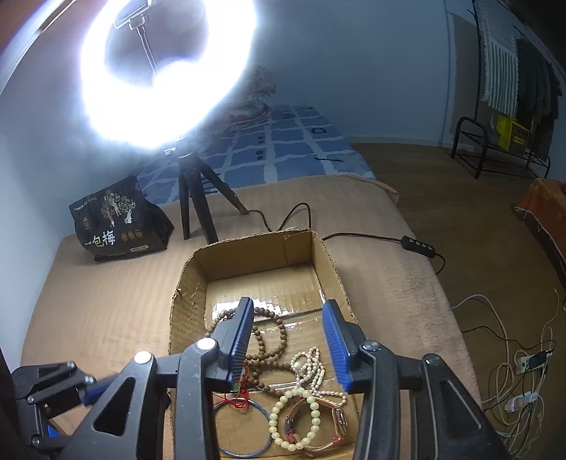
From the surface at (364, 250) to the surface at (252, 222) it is 204 mm.
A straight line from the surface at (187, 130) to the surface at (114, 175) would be 867 mm long.
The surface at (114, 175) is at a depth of 755 mm.
